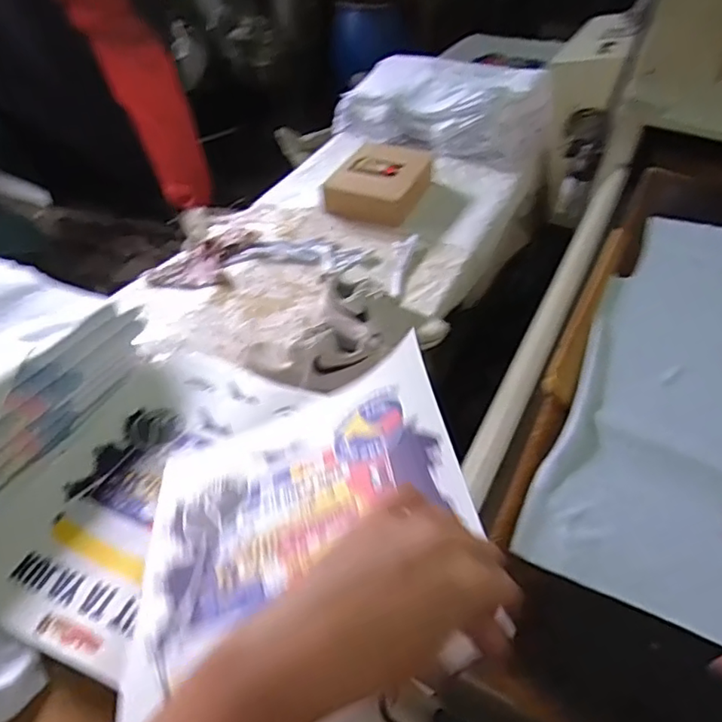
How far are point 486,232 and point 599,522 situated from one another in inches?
36.21

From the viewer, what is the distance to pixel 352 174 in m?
1.427

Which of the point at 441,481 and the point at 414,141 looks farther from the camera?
the point at 414,141

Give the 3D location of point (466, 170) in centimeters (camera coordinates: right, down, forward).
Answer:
(29.8, -53.5, 163.6)

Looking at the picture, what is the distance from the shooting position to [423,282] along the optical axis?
1.211m

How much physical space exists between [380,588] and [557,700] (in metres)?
0.312

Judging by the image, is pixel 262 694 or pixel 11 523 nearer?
pixel 262 694

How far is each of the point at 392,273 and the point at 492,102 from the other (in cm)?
65.6

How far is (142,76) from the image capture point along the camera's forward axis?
7.674 feet

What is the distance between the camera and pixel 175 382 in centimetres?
87.8

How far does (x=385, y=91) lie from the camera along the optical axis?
1712 millimetres

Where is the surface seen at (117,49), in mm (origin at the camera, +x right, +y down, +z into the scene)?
(-950, -1214, 2268)

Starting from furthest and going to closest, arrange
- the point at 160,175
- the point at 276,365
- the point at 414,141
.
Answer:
the point at 160,175, the point at 414,141, the point at 276,365

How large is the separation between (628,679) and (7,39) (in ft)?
9.317

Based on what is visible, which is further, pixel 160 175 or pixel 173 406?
pixel 160 175

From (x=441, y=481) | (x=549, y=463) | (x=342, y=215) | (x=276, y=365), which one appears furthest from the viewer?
(x=342, y=215)

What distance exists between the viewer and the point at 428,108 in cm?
170.1

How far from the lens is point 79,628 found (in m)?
0.617

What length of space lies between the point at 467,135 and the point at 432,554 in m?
1.558

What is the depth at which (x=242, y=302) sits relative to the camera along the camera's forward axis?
3.825 ft

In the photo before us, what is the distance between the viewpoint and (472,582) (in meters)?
0.240

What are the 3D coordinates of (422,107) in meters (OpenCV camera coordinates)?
(0.180, -0.743, 1.705)

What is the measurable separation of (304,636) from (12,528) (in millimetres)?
628
